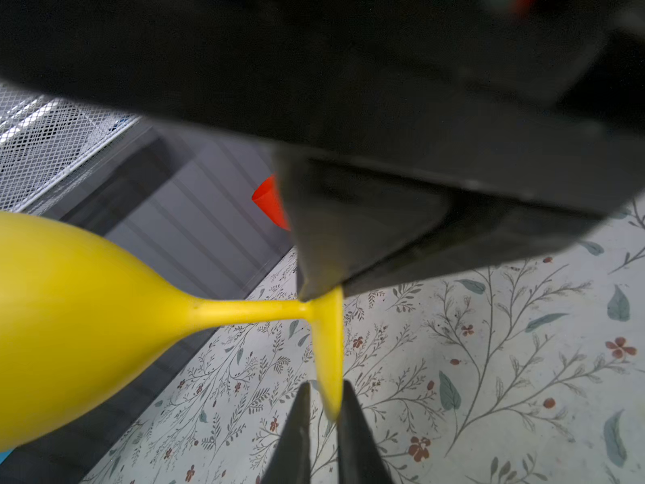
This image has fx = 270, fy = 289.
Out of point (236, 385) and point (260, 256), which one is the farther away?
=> Looks like point (260, 256).
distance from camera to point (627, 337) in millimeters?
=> 196 millimetres, roughly.
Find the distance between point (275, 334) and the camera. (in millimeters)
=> Point (275, 334) sits about 453 millimetres away.
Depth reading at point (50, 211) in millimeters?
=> Point (50, 211) sits about 463 millimetres away.
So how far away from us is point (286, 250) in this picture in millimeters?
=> It's 685 millimetres away.
